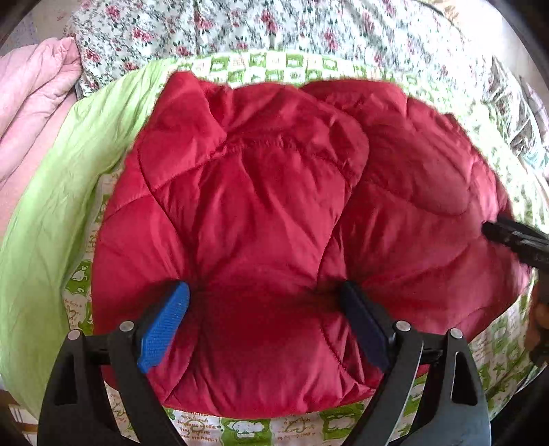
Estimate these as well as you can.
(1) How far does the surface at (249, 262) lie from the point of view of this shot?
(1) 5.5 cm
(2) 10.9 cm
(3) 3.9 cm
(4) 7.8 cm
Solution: 2
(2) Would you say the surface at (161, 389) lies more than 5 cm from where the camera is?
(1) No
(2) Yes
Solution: 2
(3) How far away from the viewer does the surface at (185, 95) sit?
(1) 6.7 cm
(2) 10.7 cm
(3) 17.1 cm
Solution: 3
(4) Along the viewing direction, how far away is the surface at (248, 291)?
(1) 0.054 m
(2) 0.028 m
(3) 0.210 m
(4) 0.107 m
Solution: 4
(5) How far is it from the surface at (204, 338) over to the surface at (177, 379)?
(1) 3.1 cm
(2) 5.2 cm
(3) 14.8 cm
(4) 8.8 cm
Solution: 1
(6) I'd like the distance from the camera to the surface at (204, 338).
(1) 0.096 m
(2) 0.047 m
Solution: 1
